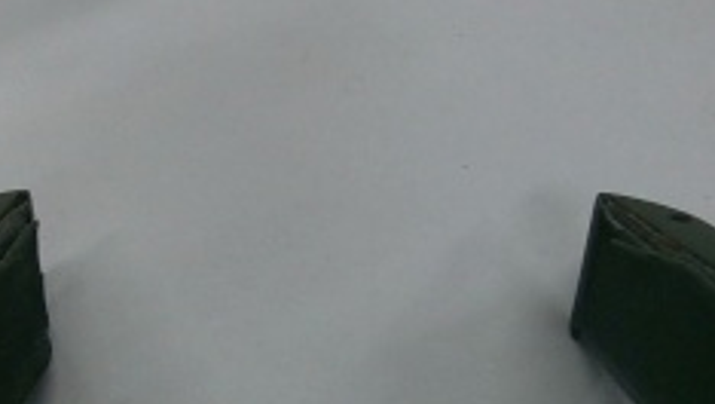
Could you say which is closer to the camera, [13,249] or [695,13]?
[13,249]

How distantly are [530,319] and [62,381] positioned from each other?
7.2 centimetres

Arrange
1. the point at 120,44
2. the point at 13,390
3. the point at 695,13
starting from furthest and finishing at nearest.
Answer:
the point at 695,13, the point at 120,44, the point at 13,390

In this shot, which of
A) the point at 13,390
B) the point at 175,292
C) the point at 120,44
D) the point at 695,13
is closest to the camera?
the point at 13,390

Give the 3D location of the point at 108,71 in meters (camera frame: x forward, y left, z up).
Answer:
(0.118, 0.046, 0.024)

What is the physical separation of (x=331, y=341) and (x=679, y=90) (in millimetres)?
82

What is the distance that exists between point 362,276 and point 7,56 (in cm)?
7.7

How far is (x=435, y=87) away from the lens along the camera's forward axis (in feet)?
0.413

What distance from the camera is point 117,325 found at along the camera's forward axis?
9.6 centimetres

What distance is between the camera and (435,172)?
117 millimetres

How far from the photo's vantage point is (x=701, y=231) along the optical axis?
0.278 feet

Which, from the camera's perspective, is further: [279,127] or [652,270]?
[279,127]

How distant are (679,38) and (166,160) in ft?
0.332

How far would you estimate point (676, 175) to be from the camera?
0.123 meters

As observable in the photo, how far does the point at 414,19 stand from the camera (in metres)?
0.133

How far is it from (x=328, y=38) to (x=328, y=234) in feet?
0.135

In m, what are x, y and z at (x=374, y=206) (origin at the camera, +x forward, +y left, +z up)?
(0.112, -0.002, -0.001)

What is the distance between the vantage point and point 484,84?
127 mm

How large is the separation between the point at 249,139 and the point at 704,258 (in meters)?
0.070

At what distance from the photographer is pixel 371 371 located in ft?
0.324

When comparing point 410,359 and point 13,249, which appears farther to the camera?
point 410,359

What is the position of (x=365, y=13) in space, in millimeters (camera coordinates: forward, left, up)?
(132, -1, 36)

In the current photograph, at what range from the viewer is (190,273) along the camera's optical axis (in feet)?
0.335
